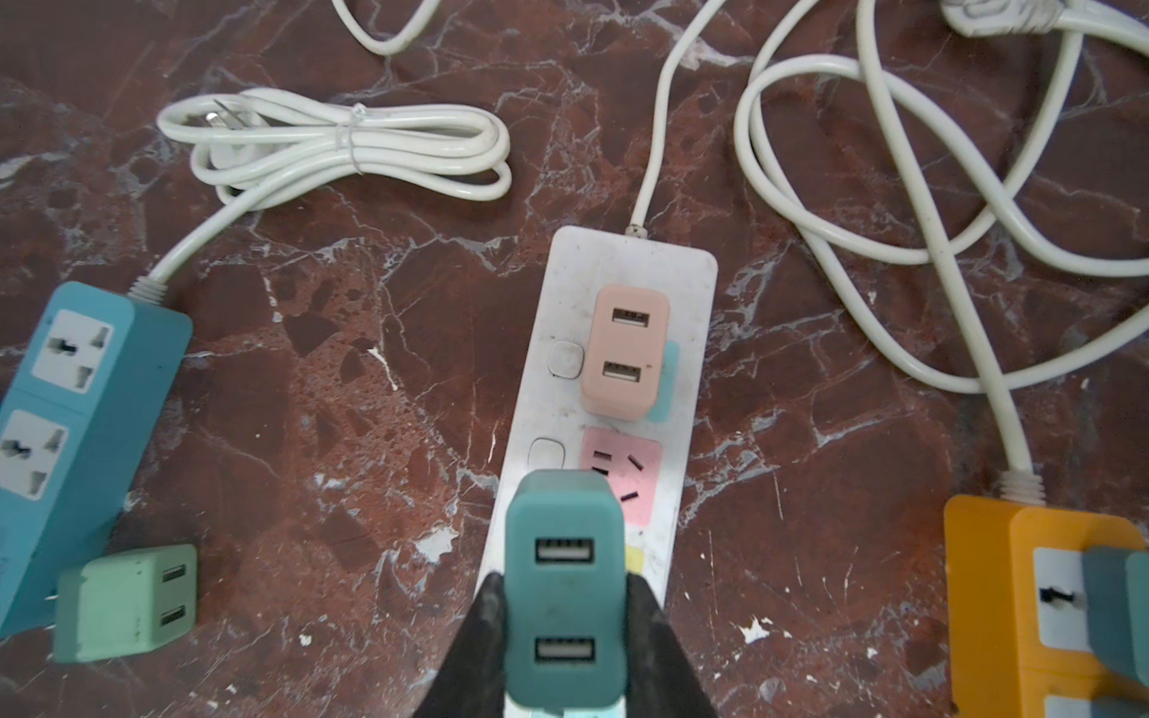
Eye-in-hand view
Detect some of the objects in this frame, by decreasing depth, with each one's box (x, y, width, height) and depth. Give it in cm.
- white power plug: [205, 104, 77, 85], 21.9 cm
- green USB charger: [53, 544, 144, 119], 18.6 cm
- white power strip: [478, 227, 240, 376], 18.1 cm
- orange power strip: [945, 496, 204, 222], 15.9 cm

